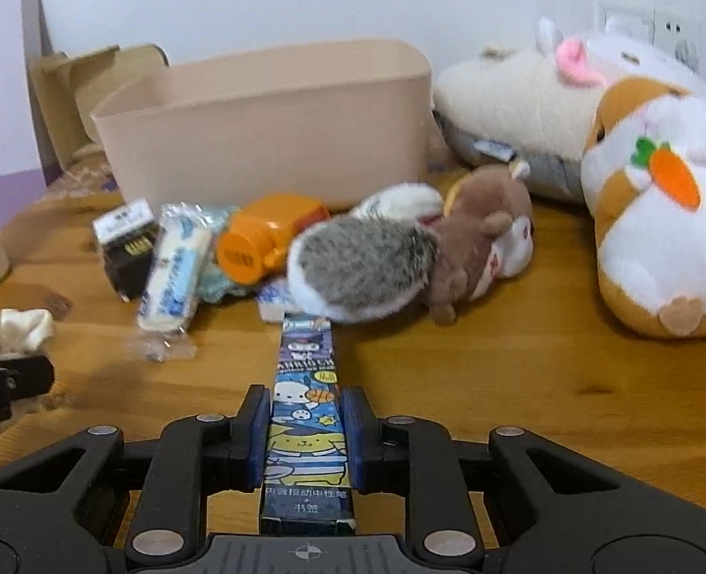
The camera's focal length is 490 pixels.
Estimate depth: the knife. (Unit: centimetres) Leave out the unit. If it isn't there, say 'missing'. missing
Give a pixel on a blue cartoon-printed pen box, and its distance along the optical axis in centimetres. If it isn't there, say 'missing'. 308,417, 11.8 cm
